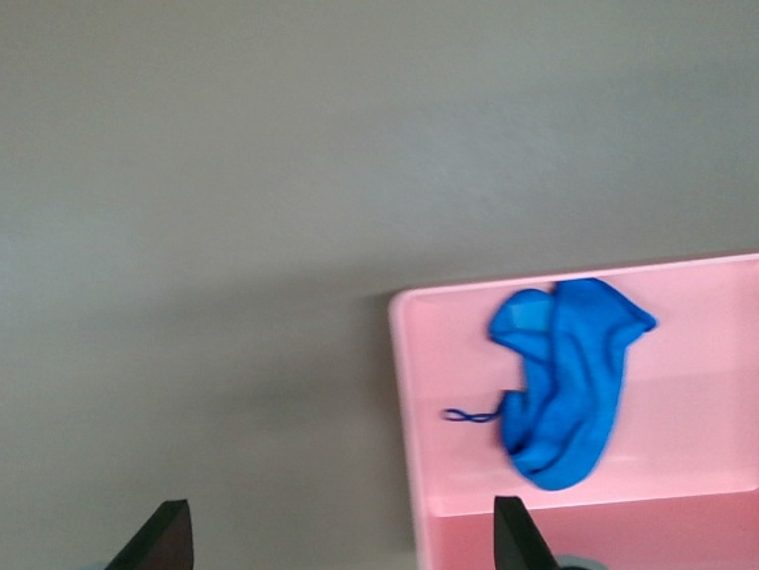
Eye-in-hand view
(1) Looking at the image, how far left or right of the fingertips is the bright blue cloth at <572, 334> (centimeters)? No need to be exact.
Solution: Approximately 18 cm to the right.
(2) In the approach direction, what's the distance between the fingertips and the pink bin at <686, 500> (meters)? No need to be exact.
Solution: 0.28 m from the fingertips.
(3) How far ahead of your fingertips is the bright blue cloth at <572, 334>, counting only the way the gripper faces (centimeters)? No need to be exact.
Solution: Roughly 26 cm ahead of the tips.
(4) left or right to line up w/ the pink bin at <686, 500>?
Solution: Right, judging by the image.
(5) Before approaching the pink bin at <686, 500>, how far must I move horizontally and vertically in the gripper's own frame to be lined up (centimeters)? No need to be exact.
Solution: Move 29 cm to the right and 14 cm down.
